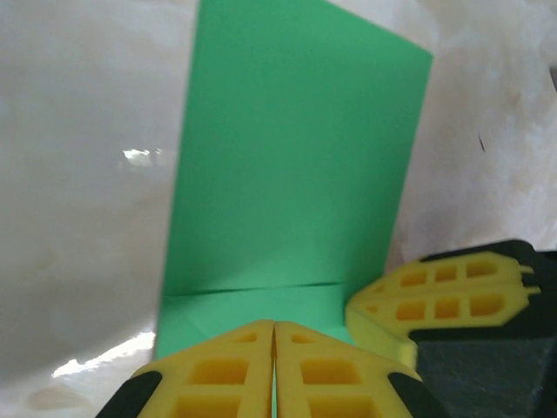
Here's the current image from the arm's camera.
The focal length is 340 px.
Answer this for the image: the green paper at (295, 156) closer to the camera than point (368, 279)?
Yes
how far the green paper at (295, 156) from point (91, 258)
6.8 centimeters
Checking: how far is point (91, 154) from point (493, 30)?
18.1 centimeters
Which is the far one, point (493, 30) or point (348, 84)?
Point (493, 30)
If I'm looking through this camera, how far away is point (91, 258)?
8.8 centimeters
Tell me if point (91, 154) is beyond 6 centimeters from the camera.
Yes
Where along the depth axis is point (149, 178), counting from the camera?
9.2 centimeters
